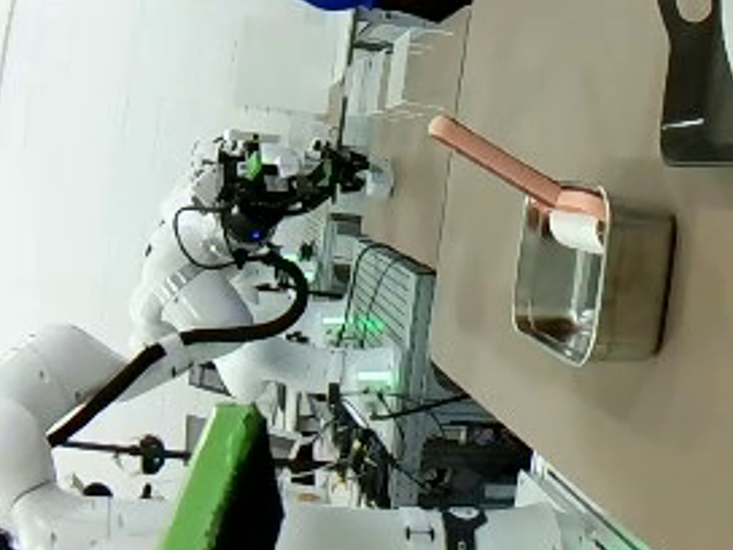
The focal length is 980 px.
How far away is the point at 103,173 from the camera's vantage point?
15.164 feet

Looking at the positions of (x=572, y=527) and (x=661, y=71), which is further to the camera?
(x=572, y=527)

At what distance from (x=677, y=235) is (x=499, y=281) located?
0.394 m

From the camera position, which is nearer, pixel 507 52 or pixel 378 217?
pixel 507 52

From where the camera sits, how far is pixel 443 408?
231.6 centimetres

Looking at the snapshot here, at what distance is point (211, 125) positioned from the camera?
15.331ft

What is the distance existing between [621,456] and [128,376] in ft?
2.483

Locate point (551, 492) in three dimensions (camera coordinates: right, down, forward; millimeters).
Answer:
(223, 275, 1196)

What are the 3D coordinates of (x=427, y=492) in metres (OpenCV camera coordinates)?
(0.132, 0.515, 2.294)

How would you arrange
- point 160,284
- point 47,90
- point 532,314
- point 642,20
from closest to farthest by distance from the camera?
point 642,20, point 532,314, point 160,284, point 47,90

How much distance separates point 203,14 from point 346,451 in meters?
2.692

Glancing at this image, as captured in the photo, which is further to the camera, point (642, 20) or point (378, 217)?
point (378, 217)

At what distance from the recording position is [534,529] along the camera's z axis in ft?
3.738

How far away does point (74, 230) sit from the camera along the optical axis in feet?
15.214

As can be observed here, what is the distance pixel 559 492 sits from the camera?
117.7 cm

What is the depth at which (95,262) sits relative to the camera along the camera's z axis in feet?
15.373

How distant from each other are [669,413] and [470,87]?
0.692 m

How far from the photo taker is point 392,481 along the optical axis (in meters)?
2.272

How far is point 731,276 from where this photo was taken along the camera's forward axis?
1.883 ft

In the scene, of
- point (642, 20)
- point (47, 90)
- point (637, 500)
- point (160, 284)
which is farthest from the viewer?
point (47, 90)

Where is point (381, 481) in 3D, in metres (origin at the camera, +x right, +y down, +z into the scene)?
(0.025, 0.489, 2.303)

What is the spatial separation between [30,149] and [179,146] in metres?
0.733

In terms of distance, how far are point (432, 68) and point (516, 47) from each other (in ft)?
3.795
